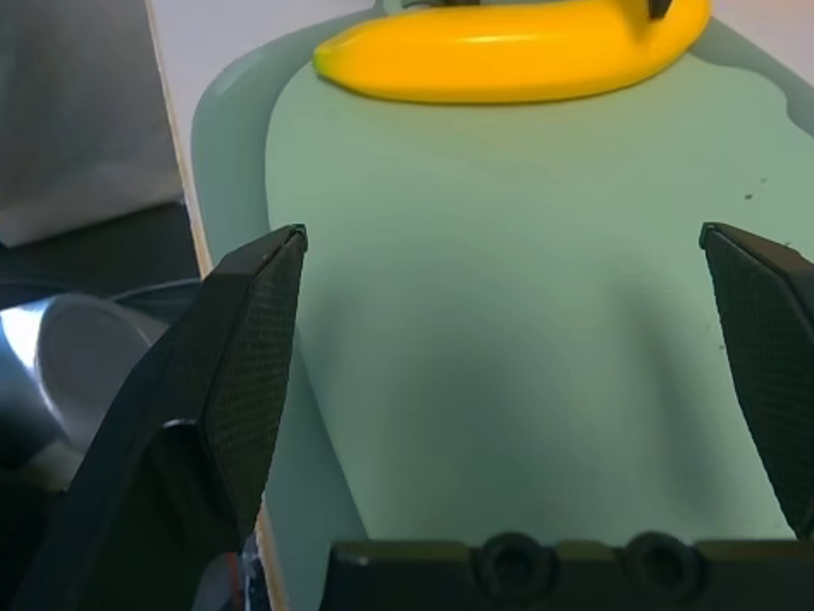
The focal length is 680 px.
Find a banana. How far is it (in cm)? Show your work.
Position in the image: (585, 45)
Opposite edges: (326, 78), (704, 25)
Span in pixels = sqrt((704 - 326)^2 + (78 - 25)^2) = 382 px
Actual span: about 15.0 cm
Distance = focal length * actual span / span in pixels = 680 * 15.0 / 382 = 26.7 cm
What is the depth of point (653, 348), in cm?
18.4
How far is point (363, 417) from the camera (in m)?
0.17
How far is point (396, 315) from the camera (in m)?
0.20
